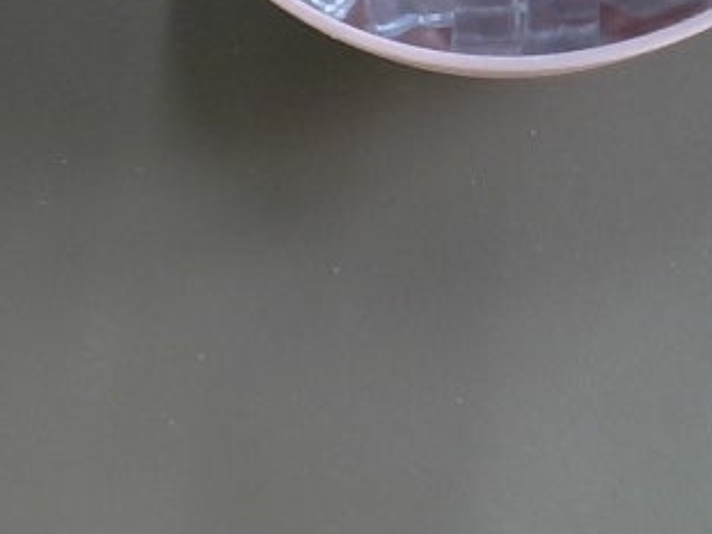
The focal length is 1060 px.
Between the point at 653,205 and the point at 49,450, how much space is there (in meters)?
0.21

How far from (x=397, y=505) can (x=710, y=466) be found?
96 millimetres

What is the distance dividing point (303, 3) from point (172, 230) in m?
0.12

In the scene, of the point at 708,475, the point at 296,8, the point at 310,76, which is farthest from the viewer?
the point at 310,76

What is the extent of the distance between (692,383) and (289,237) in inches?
5.23

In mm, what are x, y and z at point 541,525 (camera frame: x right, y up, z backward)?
(57, -81, -332)

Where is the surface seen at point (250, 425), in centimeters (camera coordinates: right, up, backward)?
(-3.5, -5.2, -34.5)

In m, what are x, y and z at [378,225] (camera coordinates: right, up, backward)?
(0.007, 0.013, -0.344)

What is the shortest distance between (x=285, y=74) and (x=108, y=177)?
6.9cm

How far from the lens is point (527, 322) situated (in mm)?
337

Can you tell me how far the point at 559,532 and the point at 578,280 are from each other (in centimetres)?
7.8

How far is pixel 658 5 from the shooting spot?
285mm

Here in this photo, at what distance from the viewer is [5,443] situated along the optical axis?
0.35m

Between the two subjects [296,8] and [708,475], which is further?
[708,475]

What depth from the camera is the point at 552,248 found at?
33.7cm

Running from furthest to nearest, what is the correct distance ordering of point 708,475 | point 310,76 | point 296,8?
point 310,76
point 708,475
point 296,8

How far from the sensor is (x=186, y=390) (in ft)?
1.14

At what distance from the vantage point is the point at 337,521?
1.113 feet

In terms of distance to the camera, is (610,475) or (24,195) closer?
(610,475)

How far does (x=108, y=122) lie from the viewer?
357 mm

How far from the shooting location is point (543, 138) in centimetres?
34.0

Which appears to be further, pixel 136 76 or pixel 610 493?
pixel 136 76

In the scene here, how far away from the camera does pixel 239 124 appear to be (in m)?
0.35
